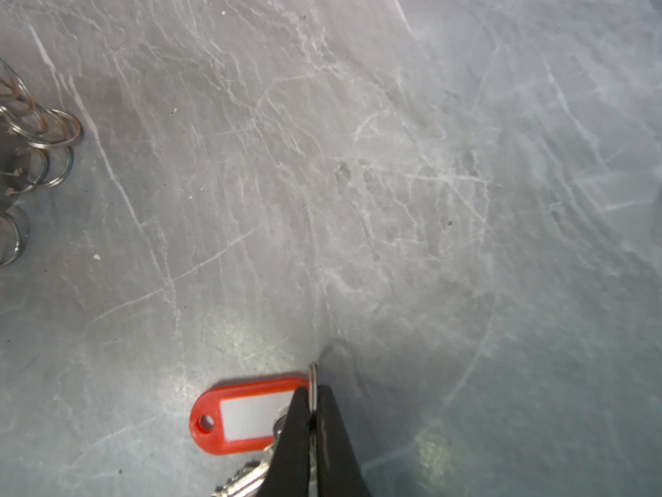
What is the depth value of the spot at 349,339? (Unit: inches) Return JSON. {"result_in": 4.3}
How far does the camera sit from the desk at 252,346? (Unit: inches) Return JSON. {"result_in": 4.3}
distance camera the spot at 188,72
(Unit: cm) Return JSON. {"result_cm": 12.5}
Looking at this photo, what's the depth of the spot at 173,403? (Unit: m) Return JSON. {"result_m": 0.106}
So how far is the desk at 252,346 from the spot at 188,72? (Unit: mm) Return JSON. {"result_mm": 121}
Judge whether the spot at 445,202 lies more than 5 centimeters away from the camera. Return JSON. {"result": true}
